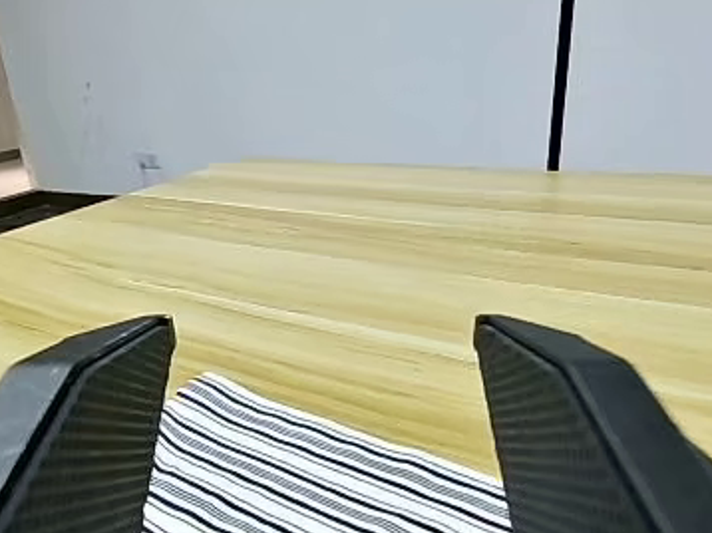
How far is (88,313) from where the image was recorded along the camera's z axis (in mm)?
512

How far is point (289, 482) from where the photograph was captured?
297 millimetres

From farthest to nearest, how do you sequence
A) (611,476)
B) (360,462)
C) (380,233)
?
(380,233), (360,462), (611,476)

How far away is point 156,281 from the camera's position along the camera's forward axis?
1.892 ft

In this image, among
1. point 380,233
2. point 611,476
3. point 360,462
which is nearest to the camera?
point 611,476

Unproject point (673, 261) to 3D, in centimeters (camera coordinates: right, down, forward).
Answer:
(27.6, -0.4, 53.8)

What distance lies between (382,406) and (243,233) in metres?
0.409

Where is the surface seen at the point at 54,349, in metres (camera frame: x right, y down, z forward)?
(-0.039, 0.011, 0.077)

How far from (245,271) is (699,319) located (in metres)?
0.384

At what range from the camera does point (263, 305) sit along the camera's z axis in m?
0.509

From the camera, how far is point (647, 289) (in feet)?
1.602

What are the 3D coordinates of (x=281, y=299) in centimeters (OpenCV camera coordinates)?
(-6.5, 2.9, 52.0)

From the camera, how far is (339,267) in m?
0.583

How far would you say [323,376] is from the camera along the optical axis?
39.7 centimetres

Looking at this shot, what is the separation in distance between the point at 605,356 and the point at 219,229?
0.712 meters

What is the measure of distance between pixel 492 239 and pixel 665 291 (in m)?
0.190

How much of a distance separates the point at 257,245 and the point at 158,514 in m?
0.406

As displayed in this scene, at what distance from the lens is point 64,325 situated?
0.493 m

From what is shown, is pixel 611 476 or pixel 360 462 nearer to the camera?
pixel 611 476

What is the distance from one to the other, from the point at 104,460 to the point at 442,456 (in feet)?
0.858

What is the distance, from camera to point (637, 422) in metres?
0.064
